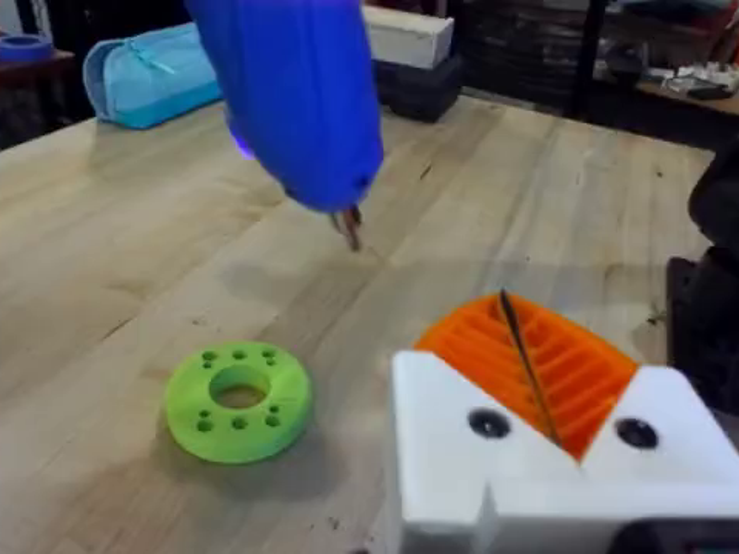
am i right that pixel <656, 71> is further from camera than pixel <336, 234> Yes.
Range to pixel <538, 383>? 5.2 inches.
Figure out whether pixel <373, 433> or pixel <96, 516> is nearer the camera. Pixel <96, 516>.
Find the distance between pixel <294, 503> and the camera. 12.3 inches.
